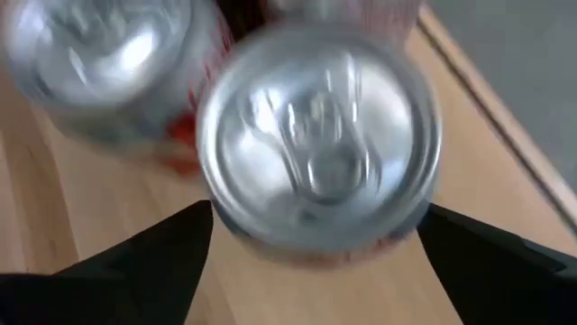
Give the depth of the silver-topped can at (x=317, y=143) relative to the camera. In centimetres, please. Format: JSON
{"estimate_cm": 7.2}
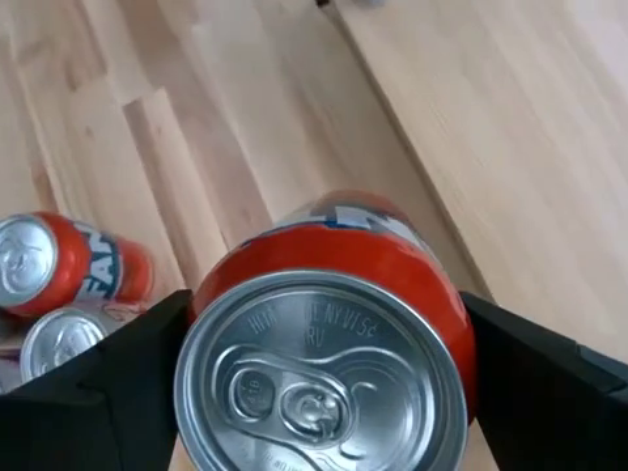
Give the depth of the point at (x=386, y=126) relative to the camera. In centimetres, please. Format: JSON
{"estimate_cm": 35.9}
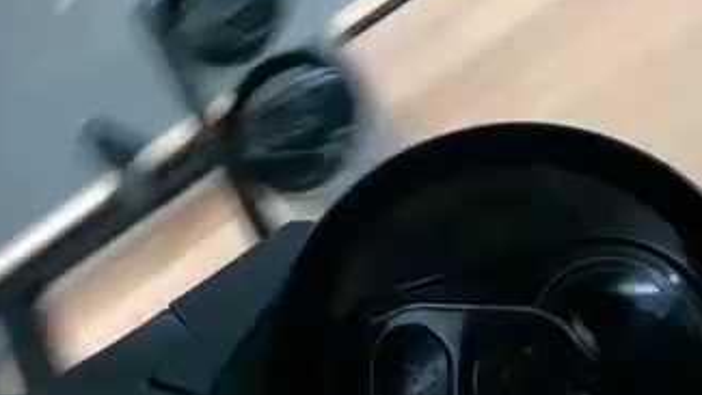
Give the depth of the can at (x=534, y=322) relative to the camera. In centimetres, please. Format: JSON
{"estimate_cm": 7.4}
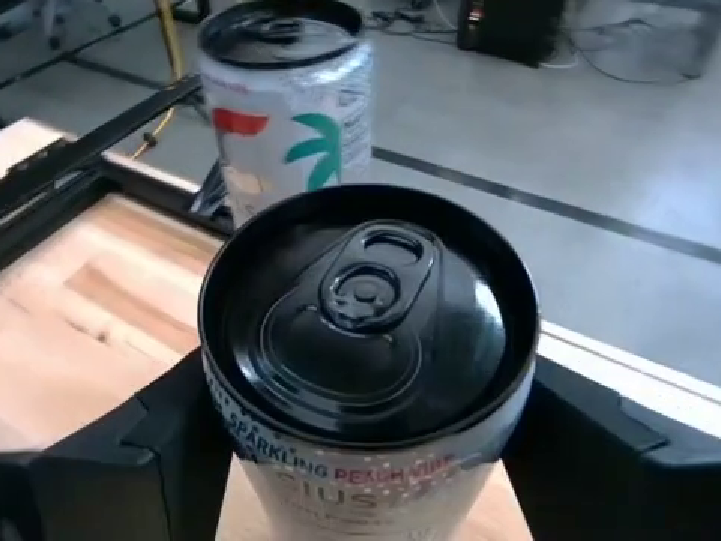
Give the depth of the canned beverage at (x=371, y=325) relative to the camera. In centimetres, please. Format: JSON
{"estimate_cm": 7.8}
